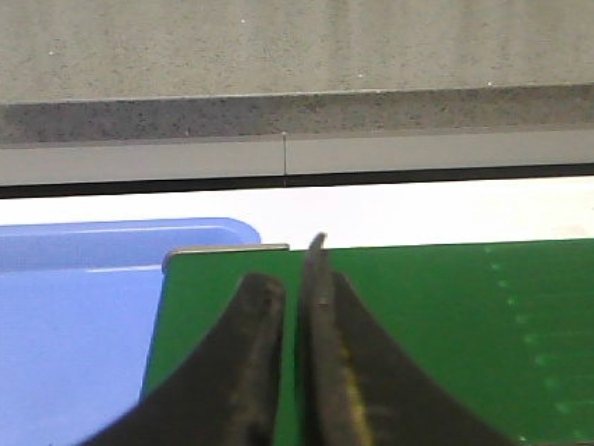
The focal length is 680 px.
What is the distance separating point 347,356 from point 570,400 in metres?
0.290

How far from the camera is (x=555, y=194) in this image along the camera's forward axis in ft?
2.007

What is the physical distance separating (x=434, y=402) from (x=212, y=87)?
0.540 metres

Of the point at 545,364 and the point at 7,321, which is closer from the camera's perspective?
the point at 545,364

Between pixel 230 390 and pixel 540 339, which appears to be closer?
pixel 230 390

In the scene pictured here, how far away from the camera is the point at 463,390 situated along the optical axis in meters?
0.348

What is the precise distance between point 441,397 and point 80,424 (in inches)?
15.02

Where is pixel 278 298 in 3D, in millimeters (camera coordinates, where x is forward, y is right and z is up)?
(106, -3, -11)

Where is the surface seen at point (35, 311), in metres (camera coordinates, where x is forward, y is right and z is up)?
(0.498, -0.186, -0.062)

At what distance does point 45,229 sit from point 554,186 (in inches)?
17.23

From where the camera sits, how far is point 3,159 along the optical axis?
0.609 m

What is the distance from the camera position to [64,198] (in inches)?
24.47

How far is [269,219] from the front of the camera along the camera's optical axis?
0.590m

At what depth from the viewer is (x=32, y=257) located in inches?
20.87

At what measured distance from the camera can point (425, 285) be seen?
1.352 feet

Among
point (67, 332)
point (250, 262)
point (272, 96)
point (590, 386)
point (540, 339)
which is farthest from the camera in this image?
point (272, 96)

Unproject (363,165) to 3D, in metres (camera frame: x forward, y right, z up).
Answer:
(0.628, 0.061, 0.053)

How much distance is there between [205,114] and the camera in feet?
1.925

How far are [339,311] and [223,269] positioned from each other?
33.0 centimetres

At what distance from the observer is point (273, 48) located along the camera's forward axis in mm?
666

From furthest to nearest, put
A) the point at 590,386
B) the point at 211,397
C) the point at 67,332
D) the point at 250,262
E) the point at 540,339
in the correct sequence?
the point at 67,332
the point at 250,262
the point at 540,339
the point at 590,386
the point at 211,397

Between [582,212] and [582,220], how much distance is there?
0.046 feet

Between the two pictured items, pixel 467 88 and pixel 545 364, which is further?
pixel 467 88
